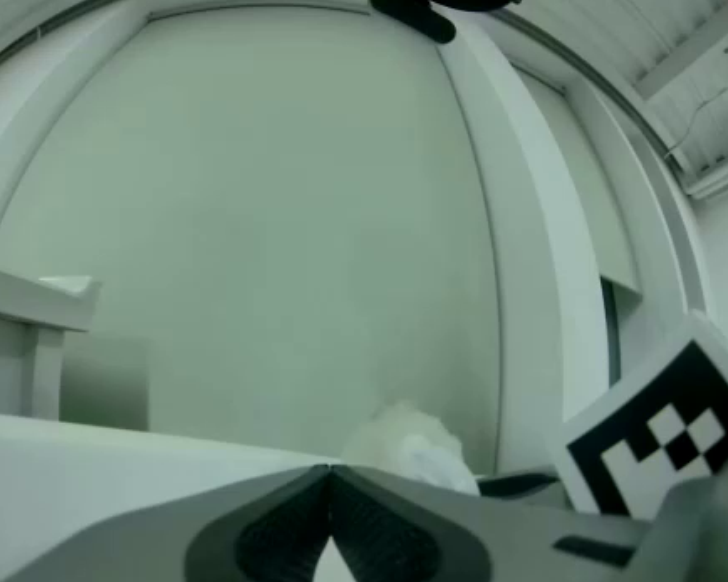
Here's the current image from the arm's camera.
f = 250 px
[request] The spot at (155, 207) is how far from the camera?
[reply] 437 millimetres
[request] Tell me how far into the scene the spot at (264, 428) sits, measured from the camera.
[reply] 379 millimetres
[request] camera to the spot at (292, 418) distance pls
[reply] 400 millimetres
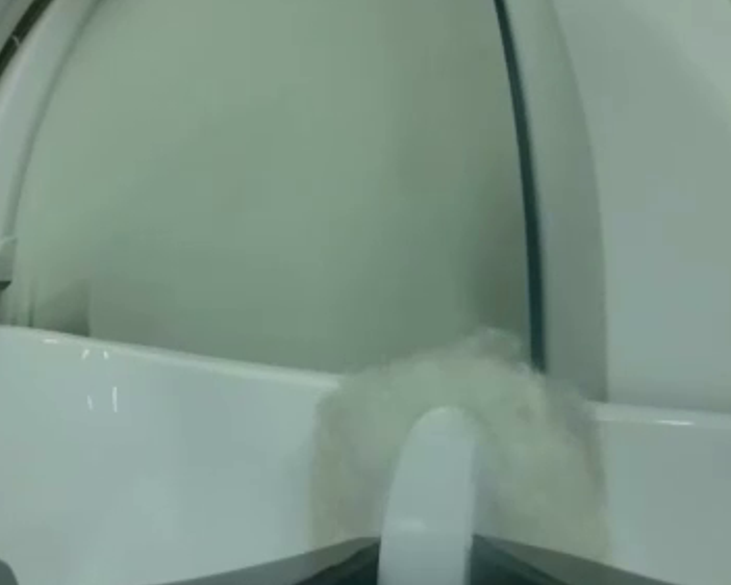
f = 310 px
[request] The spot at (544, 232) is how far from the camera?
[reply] 309 millimetres
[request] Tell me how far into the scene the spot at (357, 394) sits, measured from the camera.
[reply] 126 millimetres
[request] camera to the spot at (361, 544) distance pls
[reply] 82 millimetres
